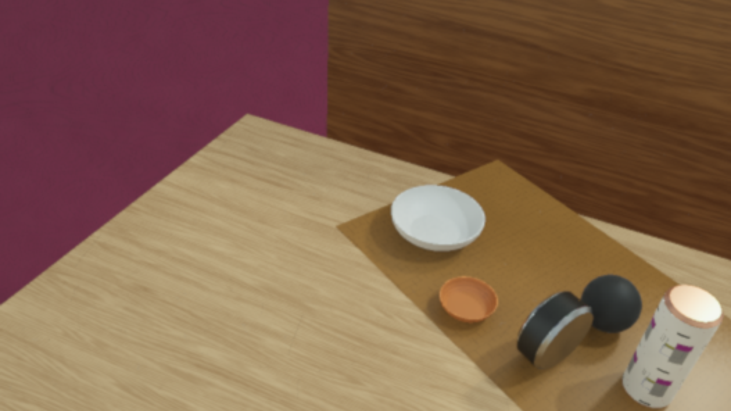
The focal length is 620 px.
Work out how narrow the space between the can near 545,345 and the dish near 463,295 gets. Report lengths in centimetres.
5.0
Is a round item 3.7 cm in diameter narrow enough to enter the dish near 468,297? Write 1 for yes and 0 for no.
1
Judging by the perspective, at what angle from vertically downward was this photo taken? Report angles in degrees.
52
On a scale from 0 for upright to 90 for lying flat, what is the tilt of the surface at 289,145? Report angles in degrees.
90
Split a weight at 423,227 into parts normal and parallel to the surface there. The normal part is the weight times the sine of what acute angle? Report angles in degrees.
90
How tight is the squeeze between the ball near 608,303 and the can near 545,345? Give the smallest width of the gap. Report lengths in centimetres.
1.9
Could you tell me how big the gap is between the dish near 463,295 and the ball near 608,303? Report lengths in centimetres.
9.4
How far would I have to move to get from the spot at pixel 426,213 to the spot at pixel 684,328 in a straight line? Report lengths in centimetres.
38.1
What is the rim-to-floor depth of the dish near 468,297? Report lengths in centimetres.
1.6
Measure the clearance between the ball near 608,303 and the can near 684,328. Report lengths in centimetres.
3.4
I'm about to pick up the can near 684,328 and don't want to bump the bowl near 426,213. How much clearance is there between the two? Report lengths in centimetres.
23.2
